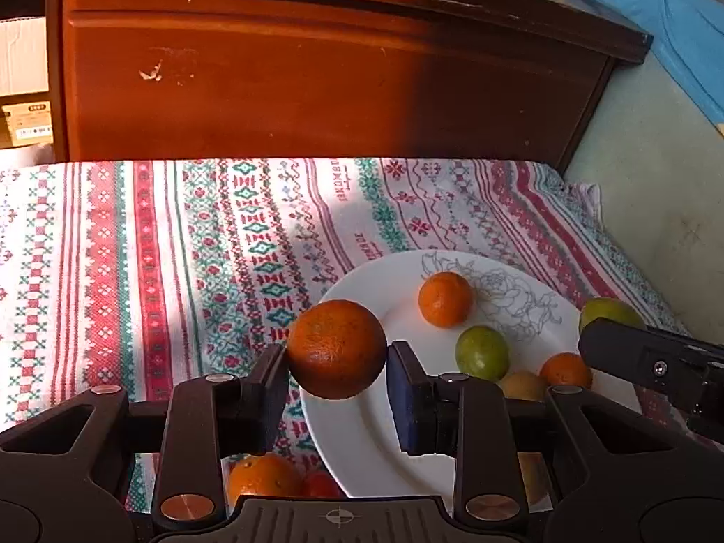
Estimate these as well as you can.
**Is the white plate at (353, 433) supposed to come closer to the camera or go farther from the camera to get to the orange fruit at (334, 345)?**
closer

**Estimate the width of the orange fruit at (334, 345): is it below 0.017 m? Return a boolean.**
false

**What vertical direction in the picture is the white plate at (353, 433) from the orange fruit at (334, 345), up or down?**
down

